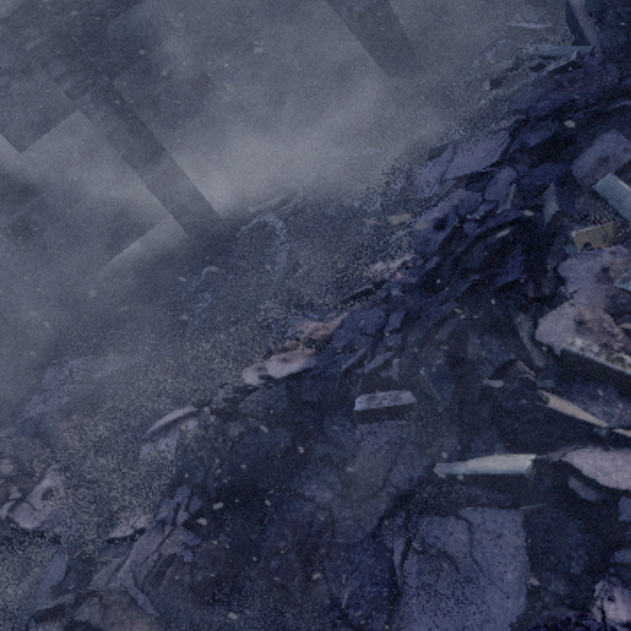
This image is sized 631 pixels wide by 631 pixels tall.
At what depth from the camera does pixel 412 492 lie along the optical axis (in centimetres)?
443

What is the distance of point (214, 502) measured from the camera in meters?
5.41

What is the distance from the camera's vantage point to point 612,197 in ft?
17.8

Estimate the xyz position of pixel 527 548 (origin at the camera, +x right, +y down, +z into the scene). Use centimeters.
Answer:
(141, 155, 389)

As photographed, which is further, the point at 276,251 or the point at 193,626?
the point at 276,251

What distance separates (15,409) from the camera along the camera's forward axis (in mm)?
10191

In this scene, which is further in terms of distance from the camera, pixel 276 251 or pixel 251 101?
pixel 251 101

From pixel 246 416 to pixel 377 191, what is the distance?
429cm

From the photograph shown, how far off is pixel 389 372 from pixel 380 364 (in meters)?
0.11

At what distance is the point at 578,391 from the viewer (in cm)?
423

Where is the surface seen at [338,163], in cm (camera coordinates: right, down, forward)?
(39, -276, 1017)

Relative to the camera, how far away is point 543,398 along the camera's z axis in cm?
418

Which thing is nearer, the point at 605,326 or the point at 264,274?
the point at 605,326

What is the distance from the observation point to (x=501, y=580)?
382 centimetres

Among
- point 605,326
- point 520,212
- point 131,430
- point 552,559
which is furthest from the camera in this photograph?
point 131,430

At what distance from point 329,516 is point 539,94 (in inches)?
241

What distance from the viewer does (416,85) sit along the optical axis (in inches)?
383

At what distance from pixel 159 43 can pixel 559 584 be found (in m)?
9.44

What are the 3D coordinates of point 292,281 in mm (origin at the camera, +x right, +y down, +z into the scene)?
(-341, -483, 7971)

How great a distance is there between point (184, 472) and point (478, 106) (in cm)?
686

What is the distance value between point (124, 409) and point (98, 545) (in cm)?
227

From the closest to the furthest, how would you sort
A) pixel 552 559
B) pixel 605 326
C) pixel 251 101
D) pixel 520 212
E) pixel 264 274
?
pixel 552 559
pixel 605 326
pixel 520 212
pixel 264 274
pixel 251 101

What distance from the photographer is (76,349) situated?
10.5 m
